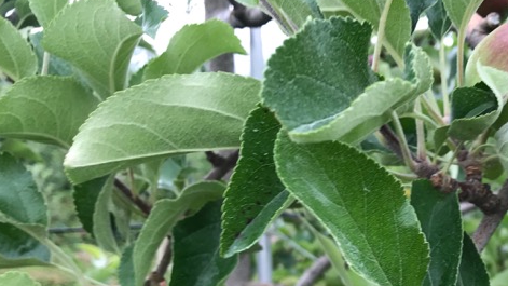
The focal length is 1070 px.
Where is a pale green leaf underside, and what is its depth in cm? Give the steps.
Pixel: (162, 122)
Opposite edges: (67, 154), (259, 90)
Span in pixels = √((259 - 67)² + (154 - 90)²) = 202 px
Real span ≈ 5.9 cm
Distance from the camera = focal length · real span / span in pixels = 1070 · 5.9 / 202 = 31.3 cm
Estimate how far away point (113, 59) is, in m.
0.361
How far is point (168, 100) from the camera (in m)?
0.308
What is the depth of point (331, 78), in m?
0.280
